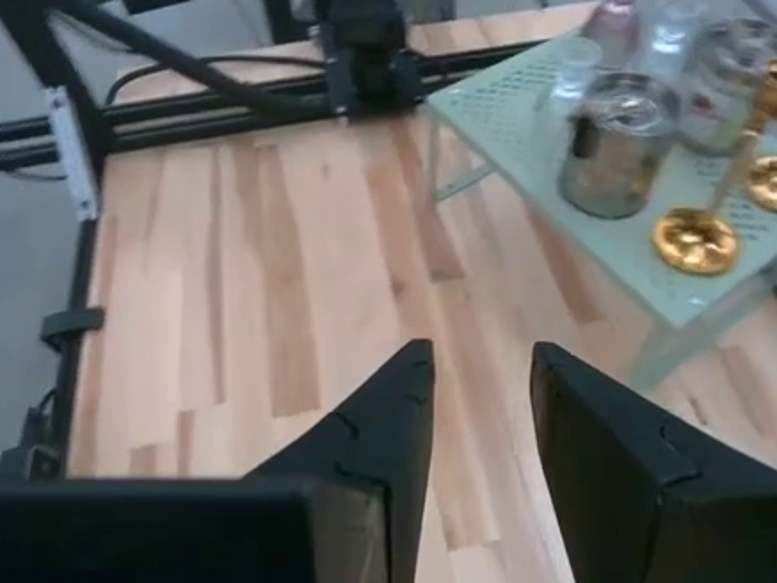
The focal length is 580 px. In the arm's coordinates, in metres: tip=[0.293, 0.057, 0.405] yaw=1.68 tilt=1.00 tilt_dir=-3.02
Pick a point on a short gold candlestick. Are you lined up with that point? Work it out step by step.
Short gold candlestick: pixel (696, 239)
Going straight down, the gripper lands: below the image
Gap right in the image ≈ 0.192 m
Gap up in the image ≈ 0.235 m
Image right, in the arm's axes = (cos(yaw), sin(yaw)) = (cos(1.68), sin(1.68)) = (-0.109, 0.994)
Image up, in the arm's axes = (-sin(yaw), cos(yaw)) = (-0.994, -0.109)
Move = gap right * image right + gap up * image up = 0.192 * (-0.109, 0.994) + 0.235 * (-0.994, -0.109) = (-0.255, 0.165) m
Goal = tip + move = (0.293, 0.057) + (-0.255, 0.165) = (0.038, 0.222) m
Distance to move = sqrt((-0.255)^2 + 0.165^2) = 0.304 m
Lined up (within 0.02 m)? 0.304 >= 0.02, so no
